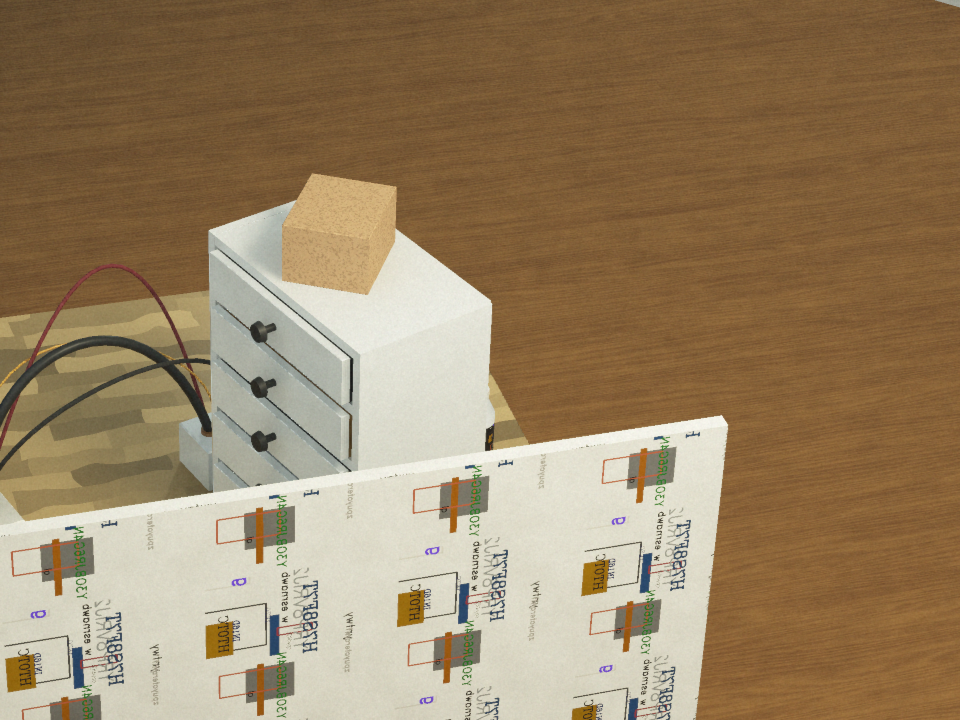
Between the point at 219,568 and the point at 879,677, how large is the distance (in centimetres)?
194.8

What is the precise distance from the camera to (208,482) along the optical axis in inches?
150.70

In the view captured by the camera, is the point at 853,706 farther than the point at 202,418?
Yes

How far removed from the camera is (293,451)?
3554mm

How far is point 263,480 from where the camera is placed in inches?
143.66

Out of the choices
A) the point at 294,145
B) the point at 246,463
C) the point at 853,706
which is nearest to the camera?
the point at 246,463

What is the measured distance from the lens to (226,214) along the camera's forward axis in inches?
232.76

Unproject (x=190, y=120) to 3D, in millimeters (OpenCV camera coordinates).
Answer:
(-642, -531, 6233)

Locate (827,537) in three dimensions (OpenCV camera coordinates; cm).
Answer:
(62.8, 32.1, 508.0)

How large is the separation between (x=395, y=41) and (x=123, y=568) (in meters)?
3.65

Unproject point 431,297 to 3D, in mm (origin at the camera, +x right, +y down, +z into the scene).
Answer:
(-60, -77, 3468)

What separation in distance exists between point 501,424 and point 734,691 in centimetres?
95.0

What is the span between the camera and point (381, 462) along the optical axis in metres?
3.48

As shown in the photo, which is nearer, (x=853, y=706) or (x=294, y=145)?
(x=853, y=706)

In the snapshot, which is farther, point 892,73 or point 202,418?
point 892,73

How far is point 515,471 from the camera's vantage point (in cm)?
315.3

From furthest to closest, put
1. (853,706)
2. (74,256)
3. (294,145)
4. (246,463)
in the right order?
(294,145)
(74,256)
(853,706)
(246,463)

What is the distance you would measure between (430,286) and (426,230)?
94.91 inches

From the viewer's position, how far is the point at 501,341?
218.90 inches

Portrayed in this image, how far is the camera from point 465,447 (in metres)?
3.56

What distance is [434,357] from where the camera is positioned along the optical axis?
3442mm

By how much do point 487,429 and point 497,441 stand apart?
0.350ft

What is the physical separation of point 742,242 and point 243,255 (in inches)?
99.31
